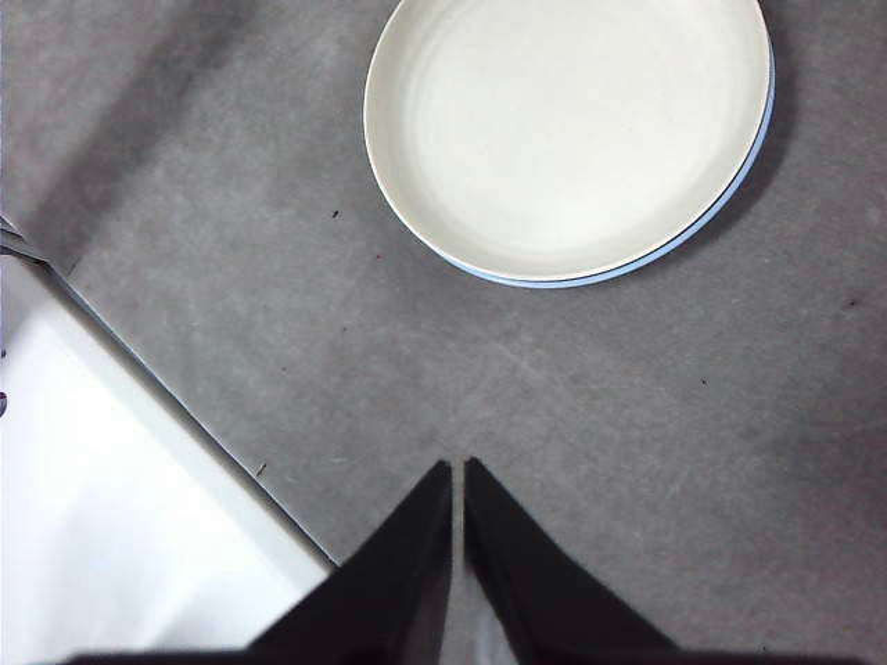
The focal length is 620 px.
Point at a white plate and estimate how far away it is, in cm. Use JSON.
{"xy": [552, 139], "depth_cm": 33.9}
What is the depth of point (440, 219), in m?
0.34
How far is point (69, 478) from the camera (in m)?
0.41
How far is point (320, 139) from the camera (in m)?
0.41
